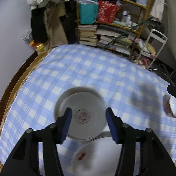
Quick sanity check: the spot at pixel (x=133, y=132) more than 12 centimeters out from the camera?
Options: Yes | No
No
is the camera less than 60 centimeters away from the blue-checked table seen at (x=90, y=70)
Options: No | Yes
Yes
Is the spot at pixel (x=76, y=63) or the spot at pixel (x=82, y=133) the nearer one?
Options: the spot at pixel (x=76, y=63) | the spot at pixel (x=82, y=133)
the spot at pixel (x=82, y=133)
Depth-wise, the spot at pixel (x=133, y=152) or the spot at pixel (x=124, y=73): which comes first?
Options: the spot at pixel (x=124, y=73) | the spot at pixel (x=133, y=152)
the spot at pixel (x=133, y=152)
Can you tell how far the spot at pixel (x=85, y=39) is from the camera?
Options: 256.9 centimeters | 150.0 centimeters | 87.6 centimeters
87.6 centimeters
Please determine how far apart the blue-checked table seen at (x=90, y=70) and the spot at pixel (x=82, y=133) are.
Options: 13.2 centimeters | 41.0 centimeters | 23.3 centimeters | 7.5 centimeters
23.3 centimeters
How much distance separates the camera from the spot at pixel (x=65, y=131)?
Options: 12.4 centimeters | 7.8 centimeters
7.8 centimeters
